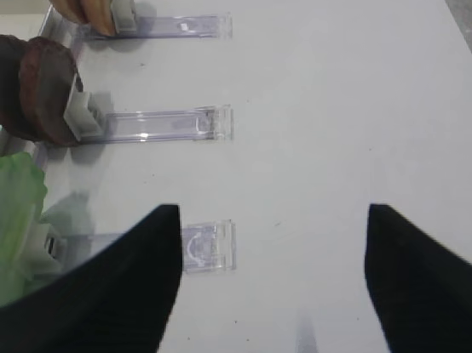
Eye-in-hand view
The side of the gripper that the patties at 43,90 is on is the left.
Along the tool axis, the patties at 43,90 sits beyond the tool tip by 21.0 centimetres.
